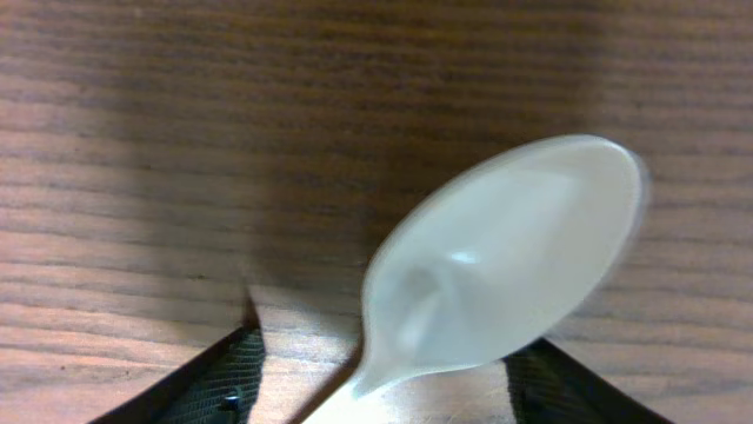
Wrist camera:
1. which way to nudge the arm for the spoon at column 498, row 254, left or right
Right, as far as I can tell.
